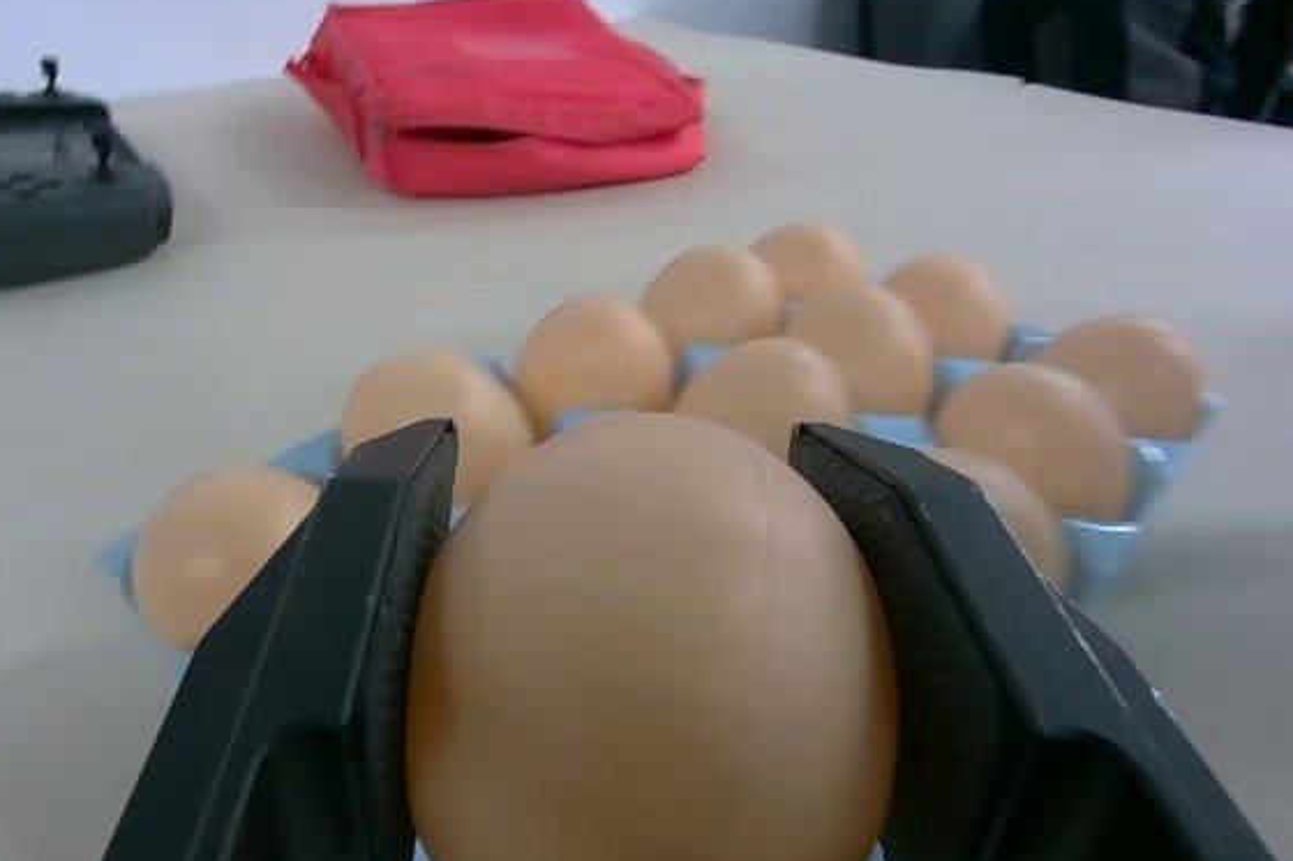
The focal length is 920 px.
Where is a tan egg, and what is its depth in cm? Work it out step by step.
Location: (222, 525)
Opposite edges: (144, 614), (269, 469)
Span in pixels = sqrt((269 - 144)^2 + (614 - 469)^2) = 191 px
Physical span ≈ 3.6 cm
Distance = focal length * physical span / span in pixels = 920 * 3.6 / 191 = 17.3 cm
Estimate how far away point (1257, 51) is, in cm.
96.0
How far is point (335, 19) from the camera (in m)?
0.563
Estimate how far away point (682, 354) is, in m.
0.233
